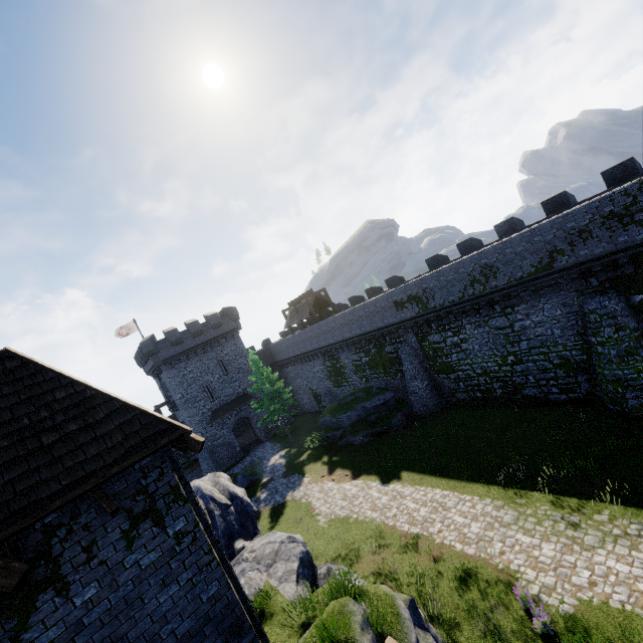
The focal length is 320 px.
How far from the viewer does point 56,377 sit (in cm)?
674

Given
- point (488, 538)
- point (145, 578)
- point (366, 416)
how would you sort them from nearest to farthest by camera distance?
point (145, 578), point (488, 538), point (366, 416)

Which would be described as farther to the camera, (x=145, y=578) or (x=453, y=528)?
(x=453, y=528)

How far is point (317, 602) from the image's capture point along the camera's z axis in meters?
8.52

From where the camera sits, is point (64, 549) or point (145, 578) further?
point (145, 578)

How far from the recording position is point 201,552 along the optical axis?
6.61m

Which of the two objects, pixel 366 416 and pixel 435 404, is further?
pixel 366 416

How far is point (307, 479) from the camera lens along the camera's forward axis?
2467 cm

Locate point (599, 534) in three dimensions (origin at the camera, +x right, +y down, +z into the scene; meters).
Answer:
(9.46, 7.27, 10.95)

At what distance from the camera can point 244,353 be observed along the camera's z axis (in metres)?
41.6

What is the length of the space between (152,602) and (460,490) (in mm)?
14585

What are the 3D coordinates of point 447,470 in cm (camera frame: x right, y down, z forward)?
(708, 838, 1806)

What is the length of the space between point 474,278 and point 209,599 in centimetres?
1997

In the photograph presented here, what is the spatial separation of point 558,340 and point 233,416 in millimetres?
33449

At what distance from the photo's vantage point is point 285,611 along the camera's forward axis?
8398mm

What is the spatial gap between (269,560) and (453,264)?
61.0 ft

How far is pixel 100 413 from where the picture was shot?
639cm

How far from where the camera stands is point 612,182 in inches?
676

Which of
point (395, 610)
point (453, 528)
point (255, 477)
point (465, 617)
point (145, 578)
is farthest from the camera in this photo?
point (255, 477)

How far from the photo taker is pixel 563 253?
53.8 feet

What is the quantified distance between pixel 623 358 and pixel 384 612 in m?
15.7

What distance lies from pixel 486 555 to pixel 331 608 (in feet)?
24.8

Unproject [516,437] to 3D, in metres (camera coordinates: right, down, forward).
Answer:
(10.85, 6.44, 17.84)
